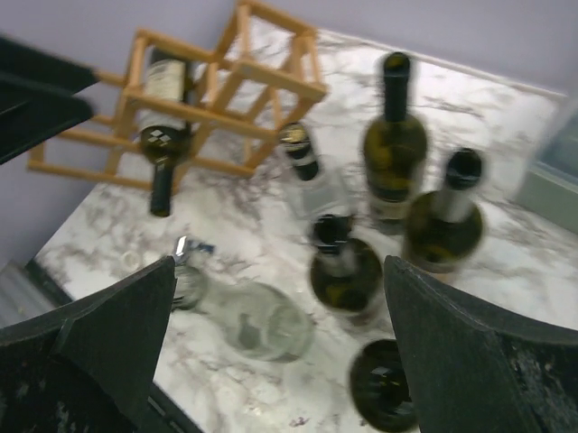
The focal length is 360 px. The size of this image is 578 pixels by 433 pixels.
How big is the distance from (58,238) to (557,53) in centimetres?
91.5

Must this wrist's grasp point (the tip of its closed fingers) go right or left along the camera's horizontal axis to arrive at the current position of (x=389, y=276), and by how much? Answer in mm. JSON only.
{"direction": "right", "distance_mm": 44}

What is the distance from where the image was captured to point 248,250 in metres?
0.578

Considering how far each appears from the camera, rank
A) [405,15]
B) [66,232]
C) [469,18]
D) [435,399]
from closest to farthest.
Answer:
[435,399]
[469,18]
[405,15]
[66,232]

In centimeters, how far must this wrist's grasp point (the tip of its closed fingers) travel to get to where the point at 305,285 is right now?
39.2

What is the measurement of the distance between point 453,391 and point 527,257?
1.578 ft

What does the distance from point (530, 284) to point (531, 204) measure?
108mm

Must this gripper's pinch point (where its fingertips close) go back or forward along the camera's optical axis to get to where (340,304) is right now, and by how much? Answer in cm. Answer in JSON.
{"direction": "forward", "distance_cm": 17.1}

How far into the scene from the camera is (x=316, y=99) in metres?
0.473

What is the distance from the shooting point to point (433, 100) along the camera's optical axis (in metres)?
0.610

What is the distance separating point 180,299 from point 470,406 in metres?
0.201

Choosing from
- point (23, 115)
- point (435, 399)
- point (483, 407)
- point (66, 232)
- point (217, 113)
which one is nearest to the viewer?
point (483, 407)

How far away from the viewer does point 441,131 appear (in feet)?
1.910

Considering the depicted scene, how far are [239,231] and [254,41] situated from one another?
0.459 m

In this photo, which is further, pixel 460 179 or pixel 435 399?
pixel 460 179

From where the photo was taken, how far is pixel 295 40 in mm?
520

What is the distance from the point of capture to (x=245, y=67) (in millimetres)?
413

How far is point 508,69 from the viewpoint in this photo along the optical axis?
22.98 inches

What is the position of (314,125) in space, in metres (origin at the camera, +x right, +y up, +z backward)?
(0.042, 0.171, -0.648)

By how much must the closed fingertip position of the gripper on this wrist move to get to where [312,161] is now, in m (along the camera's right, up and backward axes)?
(0.024, 0.071, -0.165)

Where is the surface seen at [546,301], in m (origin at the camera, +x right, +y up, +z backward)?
(0.326, -0.106, -0.447)

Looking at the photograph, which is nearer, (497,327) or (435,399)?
(497,327)

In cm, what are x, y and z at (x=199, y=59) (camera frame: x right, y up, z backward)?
(-14.1, 24.3, -53.7)

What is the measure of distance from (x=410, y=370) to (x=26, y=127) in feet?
0.842

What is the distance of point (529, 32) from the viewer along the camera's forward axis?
20.38 inches

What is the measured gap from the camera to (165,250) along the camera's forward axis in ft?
2.022

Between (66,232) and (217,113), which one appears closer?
(217,113)
